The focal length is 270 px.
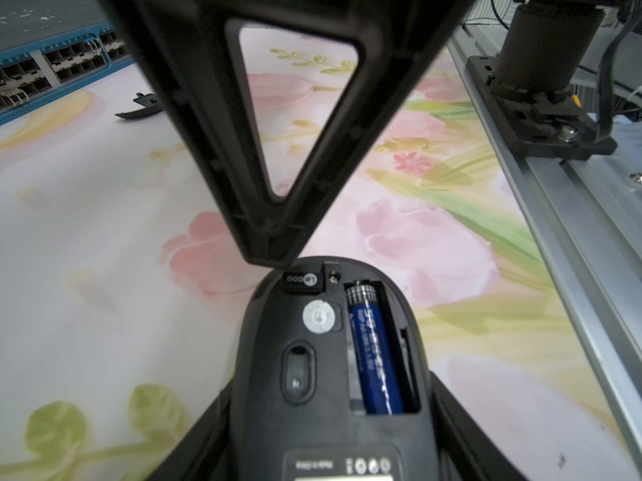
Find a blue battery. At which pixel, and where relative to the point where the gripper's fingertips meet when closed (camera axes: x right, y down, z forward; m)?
(372,358), offset (0.009, -0.018, -0.022)

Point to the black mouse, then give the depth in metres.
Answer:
(319,346), 0.075 metres

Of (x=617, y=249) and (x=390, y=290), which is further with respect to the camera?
(x=617, y=249)

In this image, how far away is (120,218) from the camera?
16.4 cm

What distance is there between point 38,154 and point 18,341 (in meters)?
0.166

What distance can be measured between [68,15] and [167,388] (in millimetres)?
460

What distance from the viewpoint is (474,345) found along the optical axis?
0.358 ft

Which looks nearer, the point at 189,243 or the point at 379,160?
the point at 189,243

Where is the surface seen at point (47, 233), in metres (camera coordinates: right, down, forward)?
(-0.151, -0.004, 0.157)

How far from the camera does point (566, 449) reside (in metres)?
0.086

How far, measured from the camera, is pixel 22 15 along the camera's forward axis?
33.9 centimetres

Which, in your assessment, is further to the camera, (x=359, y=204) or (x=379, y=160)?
(x=379, y=160)

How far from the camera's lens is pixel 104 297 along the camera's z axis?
5.08 inches

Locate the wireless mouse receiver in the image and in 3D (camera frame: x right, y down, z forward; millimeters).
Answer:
(303, 281), at (-6, 12, 87)

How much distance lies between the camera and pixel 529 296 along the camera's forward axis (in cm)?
12.2

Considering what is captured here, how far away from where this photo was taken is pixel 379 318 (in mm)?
82

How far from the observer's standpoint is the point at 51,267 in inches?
5.59

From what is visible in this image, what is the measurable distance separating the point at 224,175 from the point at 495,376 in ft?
0.379

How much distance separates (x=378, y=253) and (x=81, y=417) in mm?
130

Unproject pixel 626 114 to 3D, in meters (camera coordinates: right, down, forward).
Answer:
(0.279, -0.108, 0.231)
